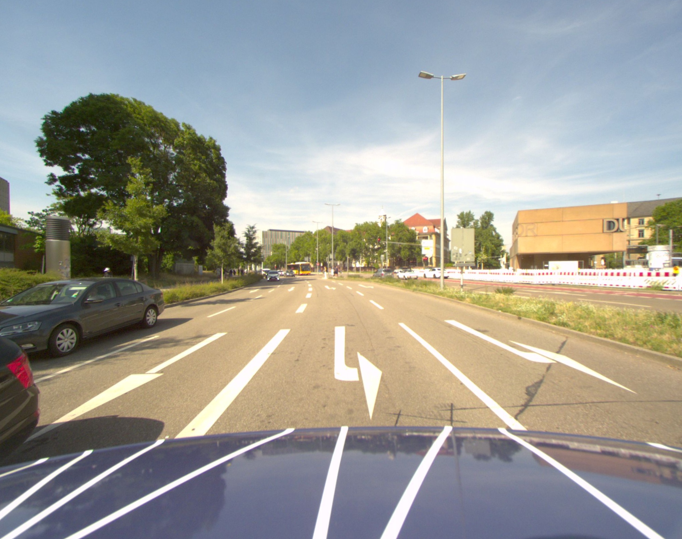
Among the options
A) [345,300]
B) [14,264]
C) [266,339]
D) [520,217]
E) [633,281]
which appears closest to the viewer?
[266,339]

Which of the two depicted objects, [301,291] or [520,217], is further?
[520,217]

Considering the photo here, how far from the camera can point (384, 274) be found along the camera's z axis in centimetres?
3711

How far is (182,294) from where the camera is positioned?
16253 millimetres

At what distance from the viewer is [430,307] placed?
11963mm

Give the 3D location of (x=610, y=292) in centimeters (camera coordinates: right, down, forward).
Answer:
(1546, 133, 1737)

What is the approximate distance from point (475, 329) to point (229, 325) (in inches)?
280

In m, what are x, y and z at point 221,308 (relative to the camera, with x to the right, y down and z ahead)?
(-5.36, 1.76, 13.81)

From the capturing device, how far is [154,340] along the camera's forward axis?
7.56 metres

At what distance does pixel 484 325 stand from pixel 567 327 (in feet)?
5.95

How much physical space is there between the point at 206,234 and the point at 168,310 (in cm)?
1983

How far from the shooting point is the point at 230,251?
2357 cm

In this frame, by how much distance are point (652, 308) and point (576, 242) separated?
23.8 meters

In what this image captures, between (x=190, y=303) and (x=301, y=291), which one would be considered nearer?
(x=190, y=303)

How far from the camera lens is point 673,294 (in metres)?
14.9

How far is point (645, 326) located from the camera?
7.09 metres

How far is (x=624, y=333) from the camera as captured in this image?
6.52 meters

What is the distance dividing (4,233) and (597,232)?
52.5 metres

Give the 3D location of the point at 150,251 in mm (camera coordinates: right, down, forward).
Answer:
(-8028, -754, 13072)

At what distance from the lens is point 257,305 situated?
14.5 meters

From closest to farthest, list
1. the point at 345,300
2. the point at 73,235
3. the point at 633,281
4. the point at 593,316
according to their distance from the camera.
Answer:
the point at 593,316, the point at 345,300, the point at 633,281, the point at 73,235

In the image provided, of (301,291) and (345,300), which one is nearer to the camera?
(345,300)

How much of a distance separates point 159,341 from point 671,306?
17.4 metres
